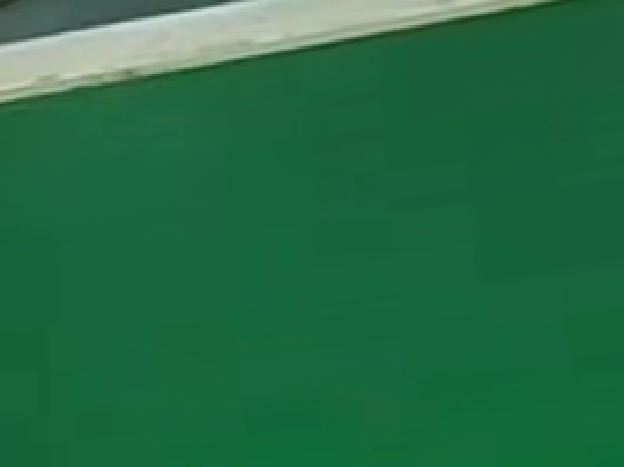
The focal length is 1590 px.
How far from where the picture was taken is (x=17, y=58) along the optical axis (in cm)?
83.8

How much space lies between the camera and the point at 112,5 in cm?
87.2

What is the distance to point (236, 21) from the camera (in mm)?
853

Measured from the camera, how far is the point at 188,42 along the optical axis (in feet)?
2.790

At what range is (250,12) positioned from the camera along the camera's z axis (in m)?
0.854
